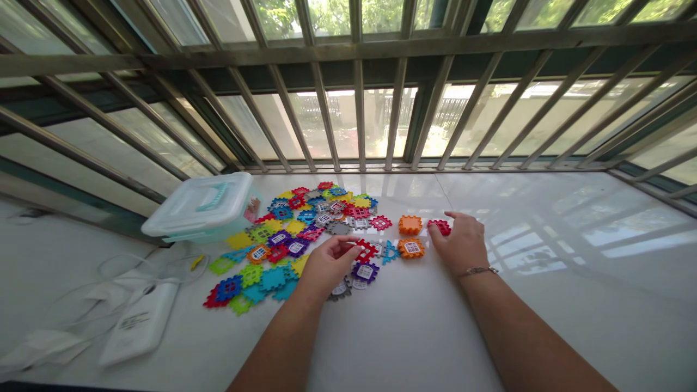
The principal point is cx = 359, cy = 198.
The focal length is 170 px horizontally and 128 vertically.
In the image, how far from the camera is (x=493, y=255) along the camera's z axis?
0.90m

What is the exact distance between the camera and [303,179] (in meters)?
0.68

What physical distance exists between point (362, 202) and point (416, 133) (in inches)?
14.45

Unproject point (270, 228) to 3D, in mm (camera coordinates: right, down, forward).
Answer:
(-240, 106, 456)

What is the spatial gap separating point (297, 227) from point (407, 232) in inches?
11.65

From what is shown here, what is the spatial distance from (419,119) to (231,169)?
2.539 feet

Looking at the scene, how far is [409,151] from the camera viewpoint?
64.5 cm

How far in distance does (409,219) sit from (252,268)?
40.4cm

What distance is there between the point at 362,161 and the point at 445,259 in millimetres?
470

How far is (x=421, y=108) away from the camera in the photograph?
507mm

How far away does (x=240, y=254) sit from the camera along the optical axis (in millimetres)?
417

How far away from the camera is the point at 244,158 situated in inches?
27.83

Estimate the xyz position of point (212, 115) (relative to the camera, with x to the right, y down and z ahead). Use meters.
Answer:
(-0.489, -0.366, 0.562)

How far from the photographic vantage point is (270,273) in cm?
37.0

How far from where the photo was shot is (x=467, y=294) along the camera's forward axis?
0.995 feet

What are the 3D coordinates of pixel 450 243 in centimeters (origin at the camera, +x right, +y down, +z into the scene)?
(18.7, 12.0, 34.5)

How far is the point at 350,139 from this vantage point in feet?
13.60

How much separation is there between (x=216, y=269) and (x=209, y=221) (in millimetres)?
167
